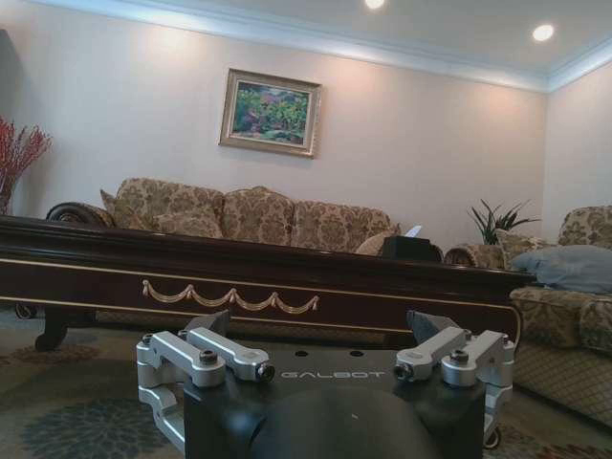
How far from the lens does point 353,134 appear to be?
307.9 centimetres

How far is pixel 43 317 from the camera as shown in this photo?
1.998 m

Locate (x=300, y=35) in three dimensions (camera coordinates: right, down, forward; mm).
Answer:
(-2, -1630, 3072)

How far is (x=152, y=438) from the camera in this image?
2.884 feet

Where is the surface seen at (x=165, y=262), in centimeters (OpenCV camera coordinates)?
(-32.8, 7.3, 90.7)

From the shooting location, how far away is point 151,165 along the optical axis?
283.7cm

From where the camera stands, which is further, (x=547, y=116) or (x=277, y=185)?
(x=547, y=116)

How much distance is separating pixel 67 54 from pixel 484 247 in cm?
319.2

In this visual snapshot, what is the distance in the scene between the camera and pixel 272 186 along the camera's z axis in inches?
116.54

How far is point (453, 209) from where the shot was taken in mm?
3148

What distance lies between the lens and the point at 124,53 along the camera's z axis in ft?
9.410

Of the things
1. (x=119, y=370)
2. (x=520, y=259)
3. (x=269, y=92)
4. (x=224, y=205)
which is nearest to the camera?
(x=119, y=370)

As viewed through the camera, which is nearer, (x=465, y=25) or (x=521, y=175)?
(x=465, y=25)

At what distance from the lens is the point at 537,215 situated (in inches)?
127.50

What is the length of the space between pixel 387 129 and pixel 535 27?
51.27 inches

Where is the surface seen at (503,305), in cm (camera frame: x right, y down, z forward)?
(55.5, 20.0, 101.7)

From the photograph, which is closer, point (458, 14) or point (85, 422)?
point (85, 422)

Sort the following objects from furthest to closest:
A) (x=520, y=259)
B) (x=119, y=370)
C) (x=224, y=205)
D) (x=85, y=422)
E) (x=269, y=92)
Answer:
(x=269, y=92) > (x=224, y=205) > (x=520, y=259) > (x=119, y=370) > (x=85, y=422)

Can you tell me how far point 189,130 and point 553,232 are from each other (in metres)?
3.060

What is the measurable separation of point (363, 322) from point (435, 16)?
9.075 ft

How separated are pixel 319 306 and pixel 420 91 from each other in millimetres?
2817

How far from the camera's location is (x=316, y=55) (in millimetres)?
3089

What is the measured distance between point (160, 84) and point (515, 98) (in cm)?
305.3
